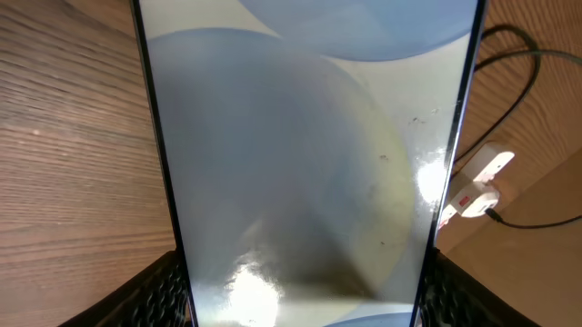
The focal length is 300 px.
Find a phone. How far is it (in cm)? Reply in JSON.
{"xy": [307, 90], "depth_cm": 6.8}
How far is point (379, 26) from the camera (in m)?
0.062
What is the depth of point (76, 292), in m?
0.269
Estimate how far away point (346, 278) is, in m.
0.089
